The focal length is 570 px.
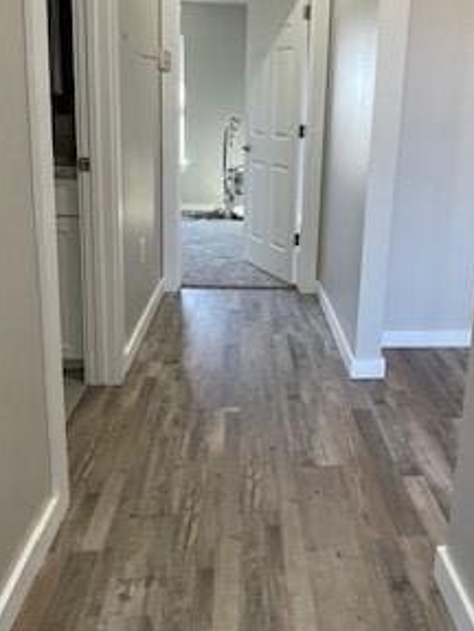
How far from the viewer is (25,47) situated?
132cm

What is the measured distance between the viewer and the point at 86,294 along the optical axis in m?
2.42

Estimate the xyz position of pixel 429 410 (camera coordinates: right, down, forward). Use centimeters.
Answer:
(82, 38, 239)

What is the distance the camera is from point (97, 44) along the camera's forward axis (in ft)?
6.75

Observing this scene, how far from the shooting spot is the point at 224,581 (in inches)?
62.3

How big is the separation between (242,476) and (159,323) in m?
1.48

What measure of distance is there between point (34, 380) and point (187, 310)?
2007 millimetres

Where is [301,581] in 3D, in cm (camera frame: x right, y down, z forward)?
(18, 67, 157)

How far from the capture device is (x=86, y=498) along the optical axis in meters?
1.91

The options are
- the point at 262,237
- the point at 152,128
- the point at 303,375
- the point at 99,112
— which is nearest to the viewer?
the point at 99,112

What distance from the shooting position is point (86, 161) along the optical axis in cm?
224

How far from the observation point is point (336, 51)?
3.06 metres

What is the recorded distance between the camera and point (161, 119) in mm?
3412

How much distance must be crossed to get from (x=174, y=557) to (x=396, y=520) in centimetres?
65

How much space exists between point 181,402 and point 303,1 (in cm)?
254

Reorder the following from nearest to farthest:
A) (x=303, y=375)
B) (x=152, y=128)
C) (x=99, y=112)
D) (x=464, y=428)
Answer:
(x=464, y=428), (x=99, y=112), (x=303, y=375), (x=152, y=128)

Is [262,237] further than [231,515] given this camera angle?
Yes

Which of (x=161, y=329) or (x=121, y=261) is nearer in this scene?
(x=121, y=261)

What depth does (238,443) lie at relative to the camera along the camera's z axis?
2.16 meters

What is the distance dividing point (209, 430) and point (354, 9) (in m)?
2.07

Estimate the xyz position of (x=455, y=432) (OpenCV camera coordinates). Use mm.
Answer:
(867, 444, 2224)

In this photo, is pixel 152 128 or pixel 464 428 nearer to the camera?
pixel 464 428

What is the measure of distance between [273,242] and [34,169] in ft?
9.16
